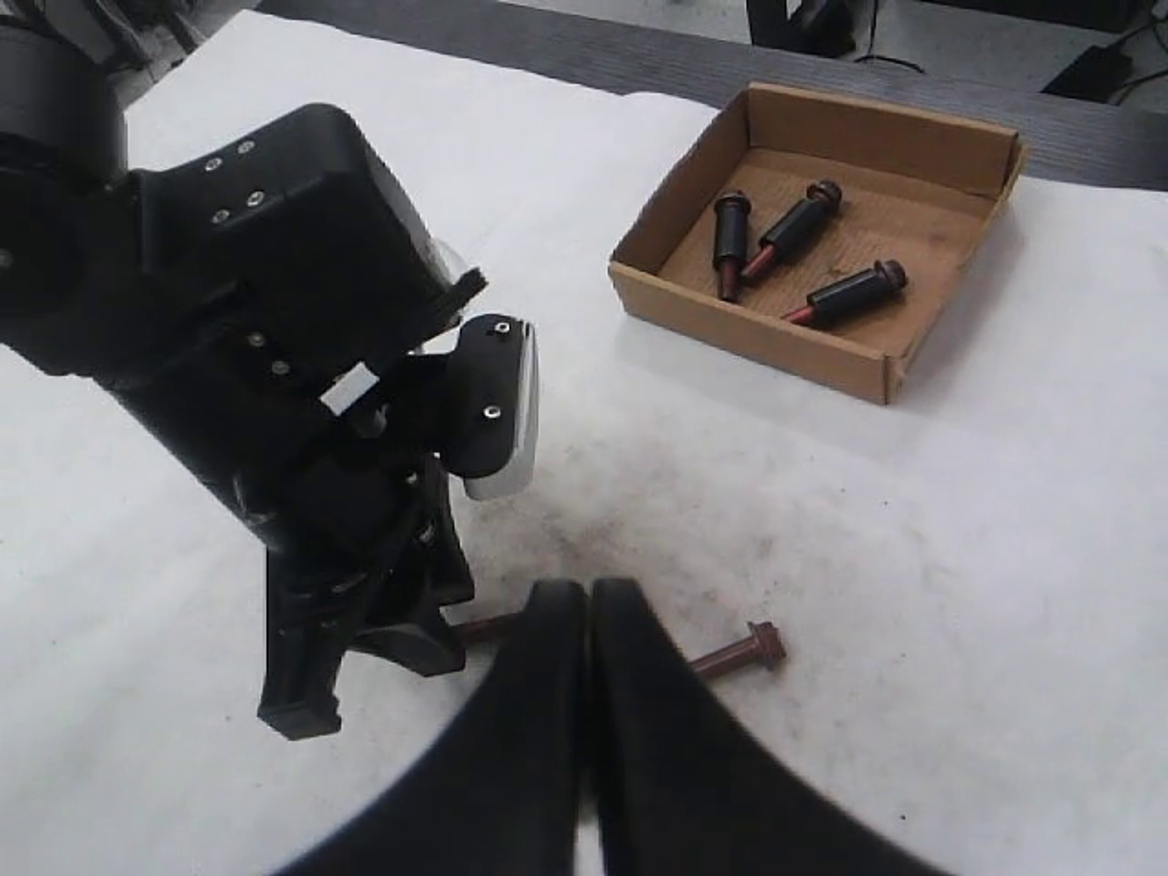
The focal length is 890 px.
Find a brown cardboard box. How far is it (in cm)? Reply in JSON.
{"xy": [926, 177], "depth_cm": 49.5}
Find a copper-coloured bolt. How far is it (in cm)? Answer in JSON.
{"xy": [760, 648], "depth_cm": 36.4}
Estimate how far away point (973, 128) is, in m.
0.458
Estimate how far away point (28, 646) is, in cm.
46.8
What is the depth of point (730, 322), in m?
0.438
